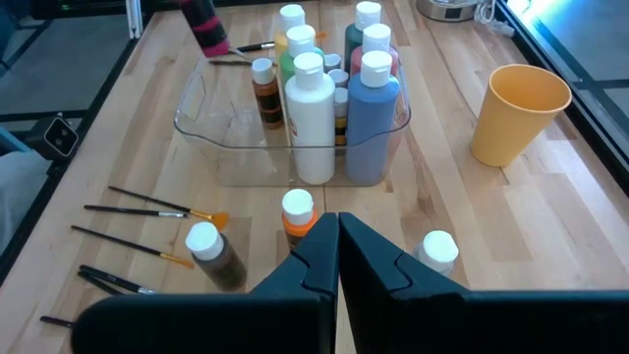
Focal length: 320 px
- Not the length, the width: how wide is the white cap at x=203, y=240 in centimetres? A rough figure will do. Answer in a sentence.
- The white cap at x=203, y=240 is roughly 3cm across.
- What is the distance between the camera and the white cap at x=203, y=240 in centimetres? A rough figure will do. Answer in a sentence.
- The estimated depth of the white cap at x=203, y=240 from the camera is 26cm.
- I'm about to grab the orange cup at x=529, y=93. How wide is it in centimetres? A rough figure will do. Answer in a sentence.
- From the image, the width of the orange cup at x=529, y=93 is estimated at 8cm.
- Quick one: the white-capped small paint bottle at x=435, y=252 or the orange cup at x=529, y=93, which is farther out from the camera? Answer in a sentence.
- Given the orange cup at x=529, y=93 and the white-capped small paint bottle at x=435, y=252, the farther one from the lens is the orange cup.
